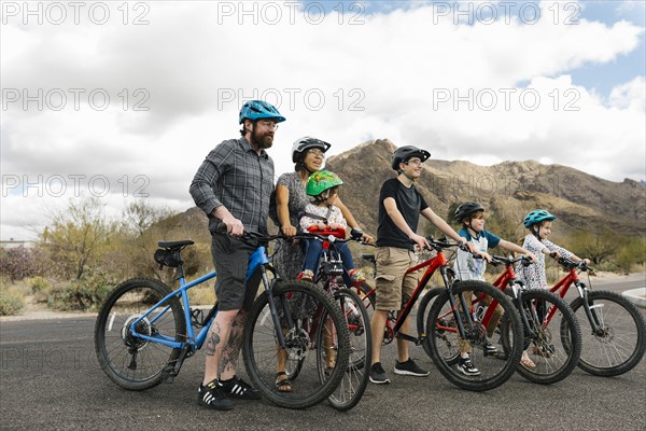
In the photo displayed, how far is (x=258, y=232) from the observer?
14.2 feet

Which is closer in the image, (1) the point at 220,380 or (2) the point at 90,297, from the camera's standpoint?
(1) the point at 220,380

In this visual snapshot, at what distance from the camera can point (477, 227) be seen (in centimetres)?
599

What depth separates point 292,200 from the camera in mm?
4766

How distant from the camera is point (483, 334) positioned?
4703 millimetres

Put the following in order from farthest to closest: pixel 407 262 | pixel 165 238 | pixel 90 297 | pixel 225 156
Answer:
pixel 165 238 → pixel 90 297 → pixel 407 262 → pixel 225 156

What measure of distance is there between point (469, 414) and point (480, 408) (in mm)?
181

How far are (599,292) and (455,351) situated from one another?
178 cm

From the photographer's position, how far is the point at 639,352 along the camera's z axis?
5184 mm

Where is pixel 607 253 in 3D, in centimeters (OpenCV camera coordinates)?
(2094, 281, 4016)

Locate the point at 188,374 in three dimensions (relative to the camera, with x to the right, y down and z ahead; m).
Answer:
(-1.24, 1.47, 5.05)

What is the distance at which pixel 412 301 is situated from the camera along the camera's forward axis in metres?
4.93

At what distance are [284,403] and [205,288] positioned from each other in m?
12.8

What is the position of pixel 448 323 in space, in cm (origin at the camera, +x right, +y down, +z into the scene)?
(113, 97, 490)

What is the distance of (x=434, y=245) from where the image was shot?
4.78m

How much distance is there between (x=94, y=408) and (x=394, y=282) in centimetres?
262

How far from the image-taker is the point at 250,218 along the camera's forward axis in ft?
14.0

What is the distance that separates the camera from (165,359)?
4793mm

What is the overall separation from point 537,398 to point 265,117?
3.11 m

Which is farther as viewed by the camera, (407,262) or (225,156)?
(407,262)

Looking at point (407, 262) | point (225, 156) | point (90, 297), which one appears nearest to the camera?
point (225, 156)

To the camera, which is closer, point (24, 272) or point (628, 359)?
point (628, 359)

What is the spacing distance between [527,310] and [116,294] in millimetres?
3758
